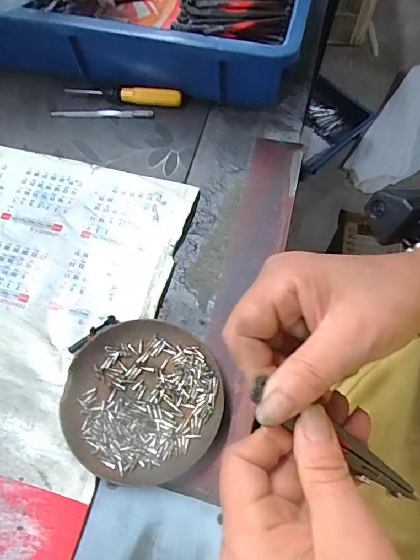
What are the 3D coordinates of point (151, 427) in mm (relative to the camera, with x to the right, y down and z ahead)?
(-42, 107, 305)

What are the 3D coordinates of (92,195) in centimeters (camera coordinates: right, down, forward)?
(-11.2, -8.0, 40.0)

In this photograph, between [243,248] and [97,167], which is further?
[97,167]

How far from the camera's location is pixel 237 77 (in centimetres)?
39.6

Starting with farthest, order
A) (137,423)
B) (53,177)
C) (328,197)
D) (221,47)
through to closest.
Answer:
1. (328,197)
2. (53,177)
3. (221,47)
4. (137,423)

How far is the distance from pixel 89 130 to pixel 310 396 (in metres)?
0.364

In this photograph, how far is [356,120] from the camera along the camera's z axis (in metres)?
1.226

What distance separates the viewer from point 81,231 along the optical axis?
383mm

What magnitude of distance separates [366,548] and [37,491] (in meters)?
0.234

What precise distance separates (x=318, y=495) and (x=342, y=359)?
0.188ft

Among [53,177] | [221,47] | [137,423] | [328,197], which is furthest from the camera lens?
[328,197]

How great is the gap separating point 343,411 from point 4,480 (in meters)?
0.245

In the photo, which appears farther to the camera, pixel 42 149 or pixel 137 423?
pixel 42 149

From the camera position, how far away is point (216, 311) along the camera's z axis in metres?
0.349

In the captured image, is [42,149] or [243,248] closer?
[243,248]

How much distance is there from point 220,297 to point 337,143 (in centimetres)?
100.1

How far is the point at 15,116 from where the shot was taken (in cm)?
45.6

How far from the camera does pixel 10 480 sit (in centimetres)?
30.0

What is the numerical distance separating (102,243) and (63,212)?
5.4 centimetres

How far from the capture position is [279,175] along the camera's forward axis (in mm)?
398

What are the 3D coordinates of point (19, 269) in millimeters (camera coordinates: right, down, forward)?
(-169, -10, 371)

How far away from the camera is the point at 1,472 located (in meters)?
0.302

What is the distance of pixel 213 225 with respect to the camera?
383 millimetres
